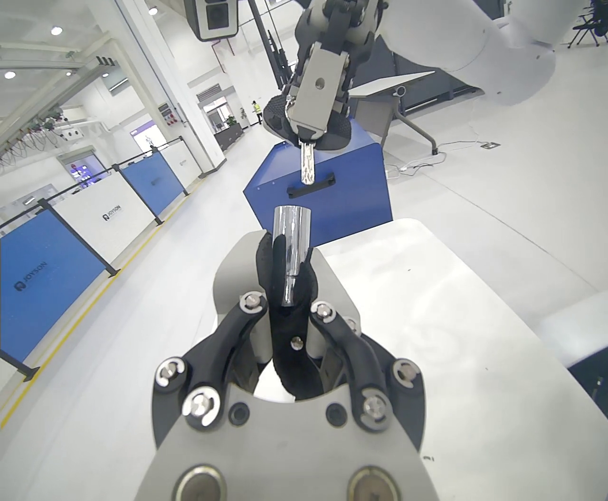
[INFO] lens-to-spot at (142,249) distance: 11.3 feet
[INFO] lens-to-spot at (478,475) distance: 0.7 feet
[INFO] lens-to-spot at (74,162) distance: 14.1 feet
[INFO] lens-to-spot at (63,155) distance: 13.5 feet
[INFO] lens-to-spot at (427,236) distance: 1.8 feet
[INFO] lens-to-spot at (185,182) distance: 17.6 feet
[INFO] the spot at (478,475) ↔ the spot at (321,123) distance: 1.3 feet
